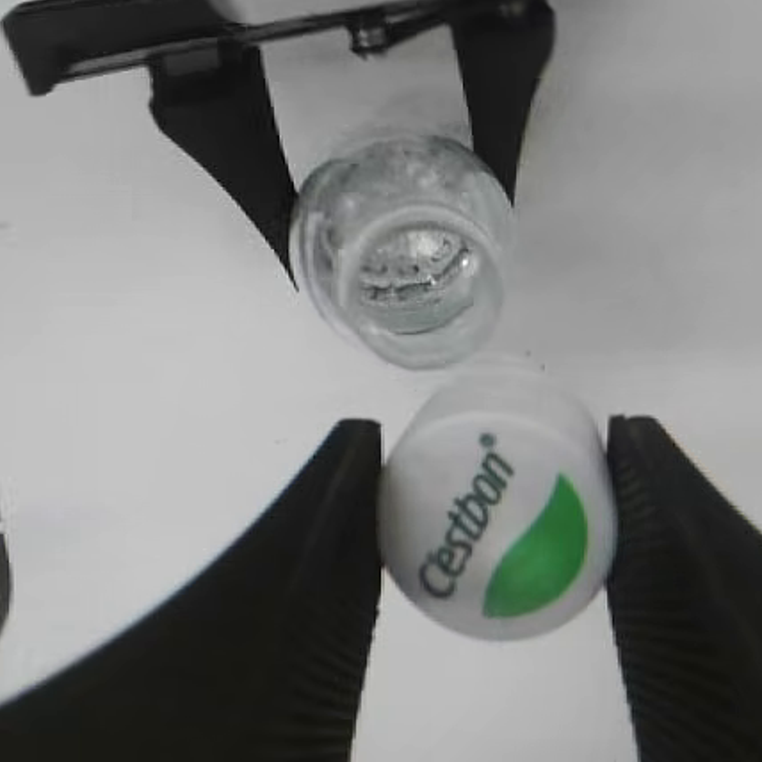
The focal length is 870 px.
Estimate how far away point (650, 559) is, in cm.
9.5
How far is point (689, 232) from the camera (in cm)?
34.1
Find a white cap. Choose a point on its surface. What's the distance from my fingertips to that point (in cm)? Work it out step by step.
Where the fingertips would meet: at (498, 485), depth: about 12.1 cm
White cap: at (495, 494), depth: about 10.6 cm
Ahead = object depth - fingertip depth = 10.6 - 12.1 = -1.5 cm
Right of the fingertips: about 0.0 cm
Down from the fingertips: about -0.2 cm
Distance = sqrt(ahead^2 + right^2 + down^2) = sqrt((-1.5)^2 + 0.0^2 + (-0.2)^2) = 1.5 cm
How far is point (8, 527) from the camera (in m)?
0.320
